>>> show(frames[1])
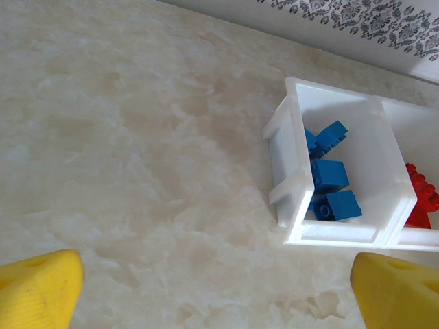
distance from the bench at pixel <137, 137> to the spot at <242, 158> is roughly 130 millimeters
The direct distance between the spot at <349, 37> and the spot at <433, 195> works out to 316 millimeters.
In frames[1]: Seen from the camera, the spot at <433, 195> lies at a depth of 333 millimeters.
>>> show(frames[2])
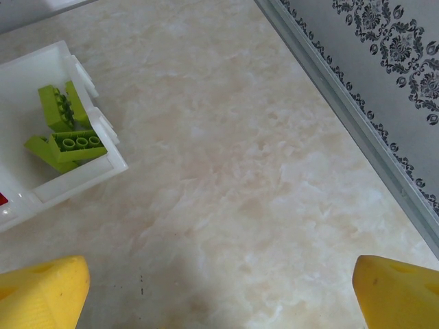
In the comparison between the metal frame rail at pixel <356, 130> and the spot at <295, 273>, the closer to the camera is the spot at <295, 273>.
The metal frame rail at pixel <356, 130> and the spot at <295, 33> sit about 203 millimeters from each other.
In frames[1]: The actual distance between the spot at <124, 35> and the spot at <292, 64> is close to 269 millimeters.
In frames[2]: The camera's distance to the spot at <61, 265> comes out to 81 millimeters.
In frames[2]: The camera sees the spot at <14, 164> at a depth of 307 millimeters.
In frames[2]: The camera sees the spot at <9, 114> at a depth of 352 millimeters.
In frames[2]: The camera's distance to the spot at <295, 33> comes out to 472 millimeters.
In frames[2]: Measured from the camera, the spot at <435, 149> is 328 millimeters away.
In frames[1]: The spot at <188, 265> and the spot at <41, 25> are 355 millimeters apart.
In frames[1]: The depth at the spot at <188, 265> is 264 millimeters.
